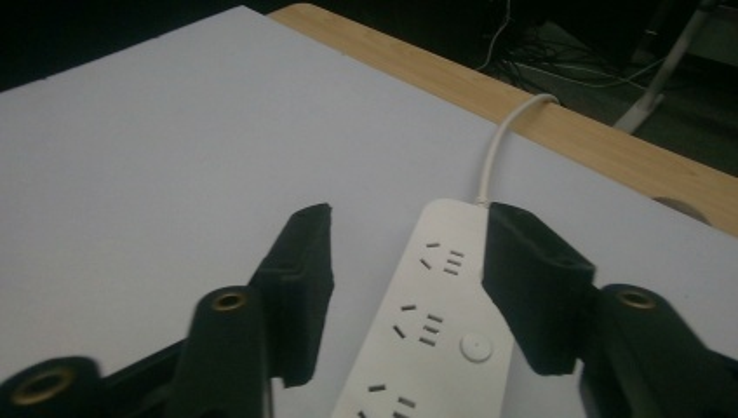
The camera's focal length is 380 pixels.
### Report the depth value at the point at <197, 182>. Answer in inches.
approximately 11.6 in

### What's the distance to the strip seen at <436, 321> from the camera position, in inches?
approximately 7.4 in

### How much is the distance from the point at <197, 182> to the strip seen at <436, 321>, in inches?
approximately 8.4 in

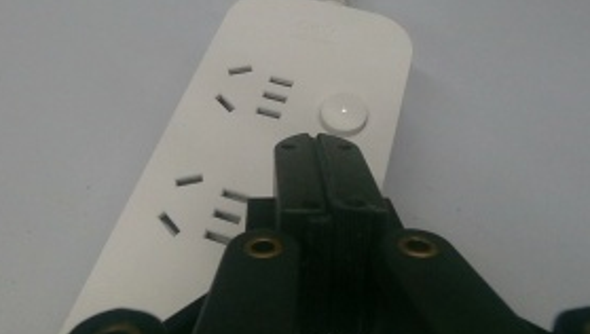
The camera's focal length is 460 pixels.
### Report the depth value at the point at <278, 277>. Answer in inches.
approximately 2.6 in

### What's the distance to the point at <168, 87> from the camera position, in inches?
approximately 7.2 in

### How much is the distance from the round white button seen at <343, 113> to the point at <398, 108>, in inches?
approximately 0.7 in

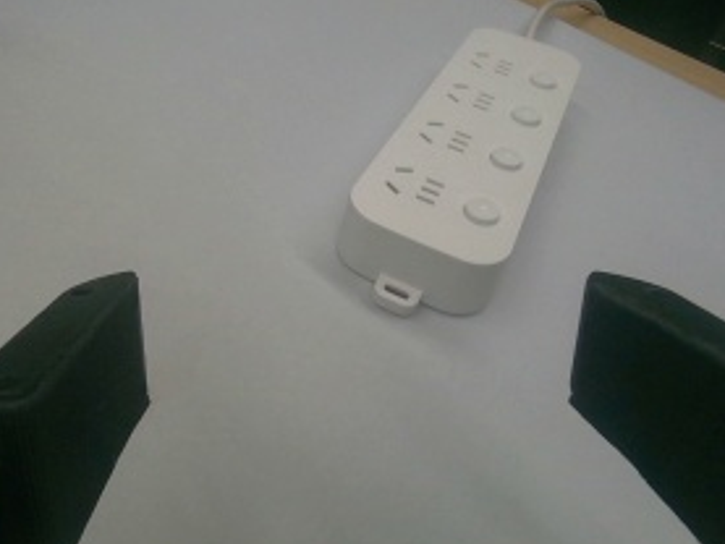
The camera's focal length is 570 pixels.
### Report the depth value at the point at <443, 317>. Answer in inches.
approximately 9.3 in

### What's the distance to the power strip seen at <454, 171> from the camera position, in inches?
approximately 9.8 in

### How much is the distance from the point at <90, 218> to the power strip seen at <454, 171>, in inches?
approximately 6.2 in

